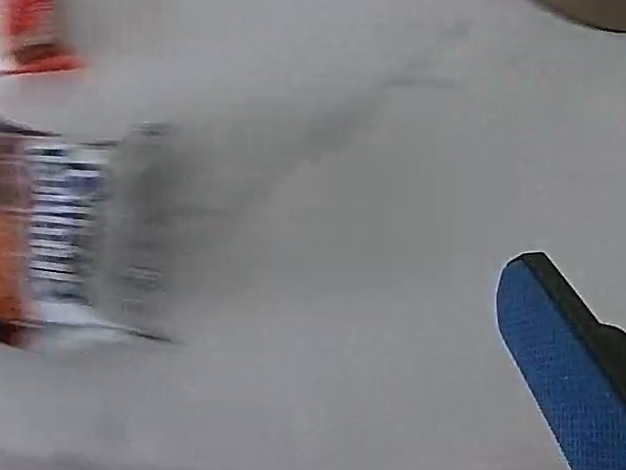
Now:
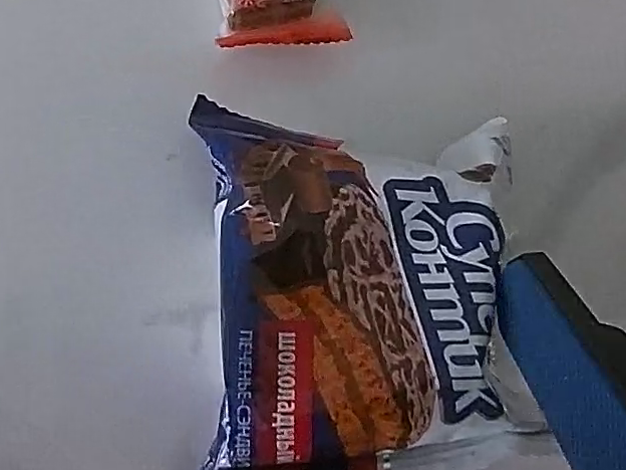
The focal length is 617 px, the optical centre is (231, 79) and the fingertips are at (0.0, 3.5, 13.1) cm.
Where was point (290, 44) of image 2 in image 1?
[38, 73]
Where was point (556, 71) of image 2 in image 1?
[278, 77]
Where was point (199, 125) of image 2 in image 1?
out of view
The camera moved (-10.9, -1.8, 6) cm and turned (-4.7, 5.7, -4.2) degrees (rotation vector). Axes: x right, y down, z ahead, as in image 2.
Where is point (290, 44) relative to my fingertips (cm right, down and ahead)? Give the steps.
Match in image 1: (38, 73)
Lens distortion: small
With the camera's turn undone = (38, 73) rotated by (4.7, -5.7, 4.2) degrees = (-30, 4)
Shift in x = -30 - 290 = -320 px
Pixels from centre = -30 - 231 = -261 px
Depth = (focal length * move right - pixels from centre * move ahead) / shift = (617 * (-10.9) - (-261) * 6) / (-320) = (-6725.3 - (-1566)) / (-320) = -5159.3 / (-320) = 16.1 cm
Right of the camera = (x - centre x) * depth / focal length = (290 - 231) * 16.1 / 617 = 1.5 cm
Down from the camera = (y - centre y) * depth / focal length = (44 - 79) * 16.1 / 617 = -0.9 cm
Offset = (right, down, depth) - fingertips = (1.5, -0.9, 16.1) - (0.0, 3.5, 13.1) = (1.5, -4.4, 3.0) cm
Between the fingers? no
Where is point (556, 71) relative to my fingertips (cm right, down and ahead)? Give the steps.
Match in image 1: (278, 77)
Lens distortion: too large to triangulate
Depth by eye ~ 17.8 cm
Right of the camera ~ 10.4 cm
Down from the camera ~ -0.2 cm
Offset = (right, down, depth) - fingertips = (10.4, -0.2, 17.8) - (0.0, 3.5, 13.1) = (10.4, -3.7, 4.7) cm
Between the fingers? no
